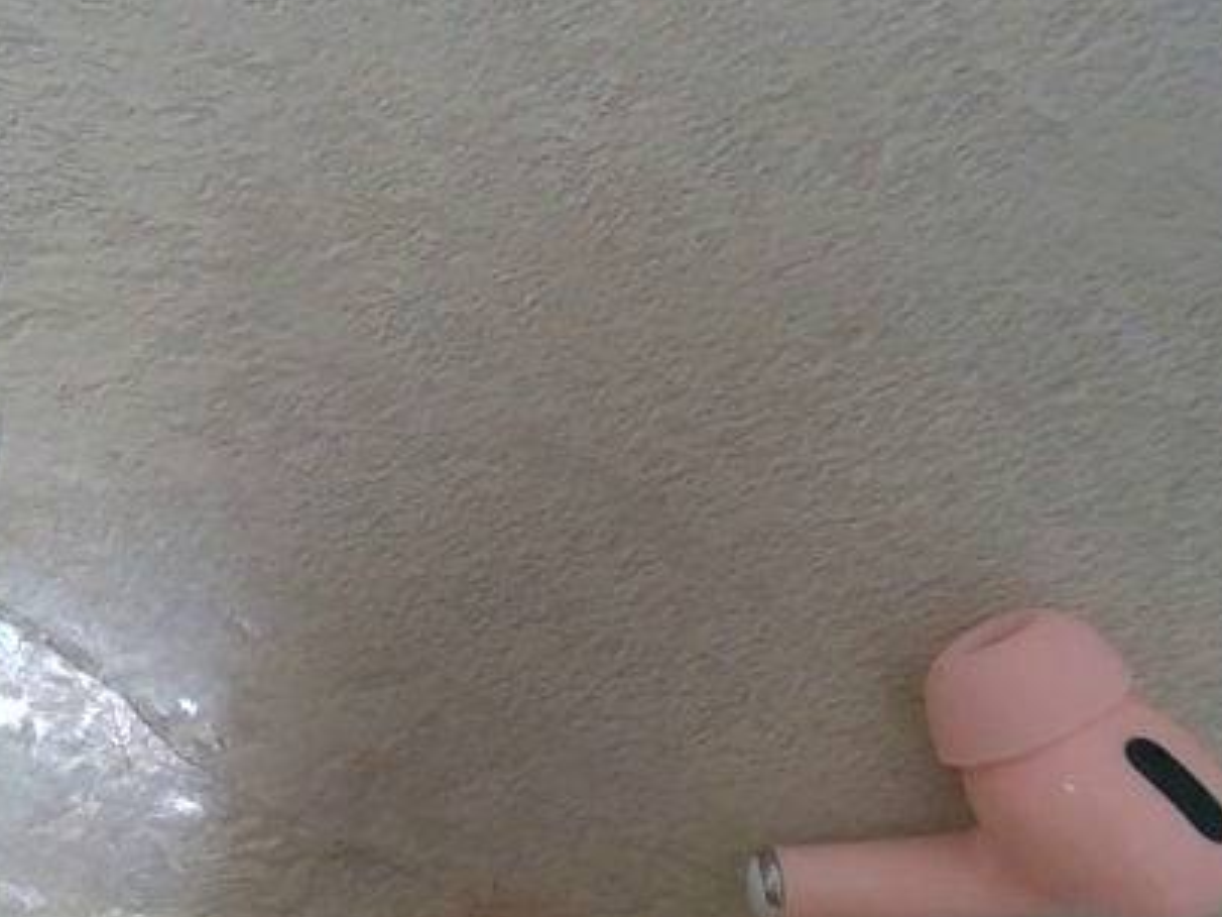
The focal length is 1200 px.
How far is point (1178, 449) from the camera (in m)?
0.082
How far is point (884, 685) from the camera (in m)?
0.090
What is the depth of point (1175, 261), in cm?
7.9
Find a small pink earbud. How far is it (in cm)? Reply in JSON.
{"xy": [1105, 812], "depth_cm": 7.6}
